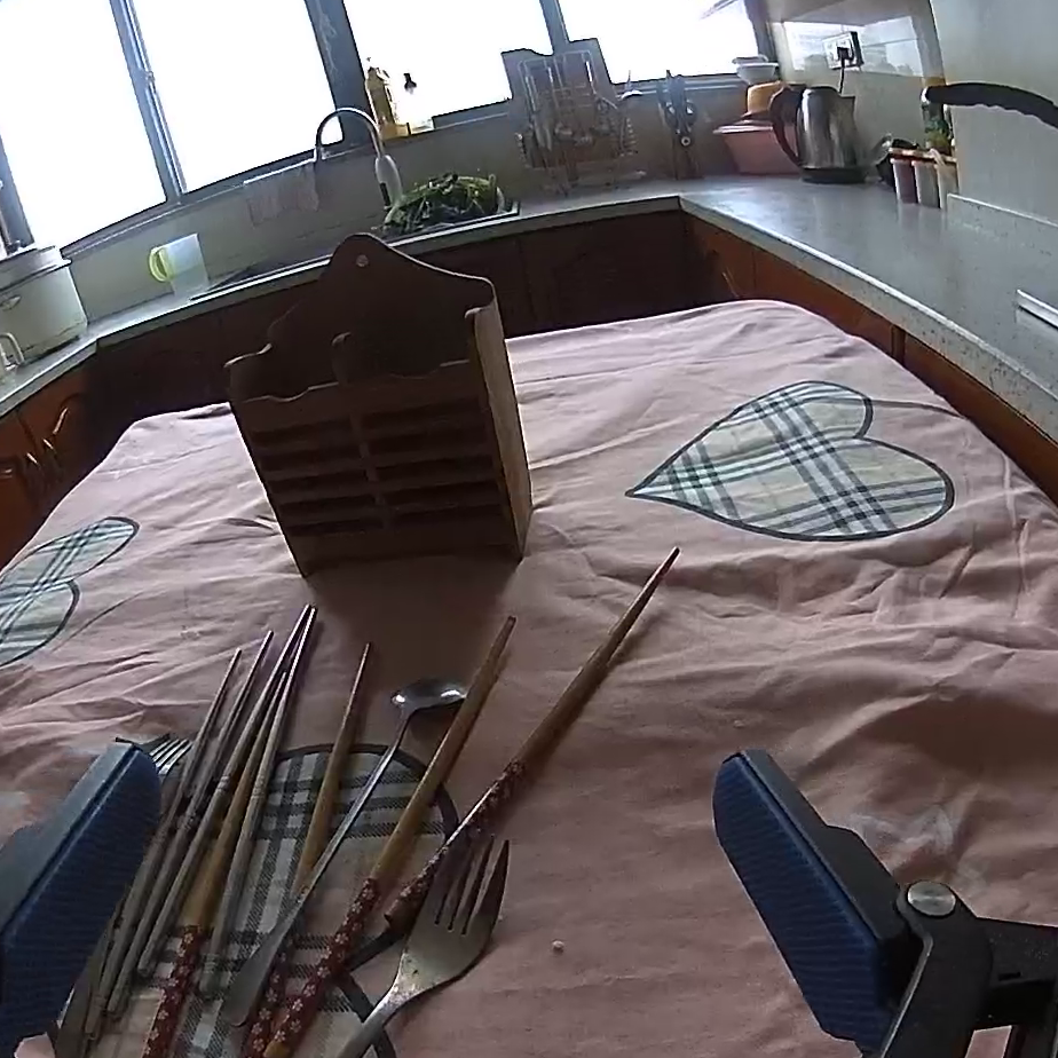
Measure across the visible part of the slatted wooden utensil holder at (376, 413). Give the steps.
Actual span ≈ 19.1 cm
Edge pixels: (344, 241), (401, 557)
Span in pixels = √((401 − 344)² + (557 − 241)²) = 321 px
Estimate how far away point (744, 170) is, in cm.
150.9
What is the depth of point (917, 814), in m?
0.19
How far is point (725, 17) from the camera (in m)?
1.55
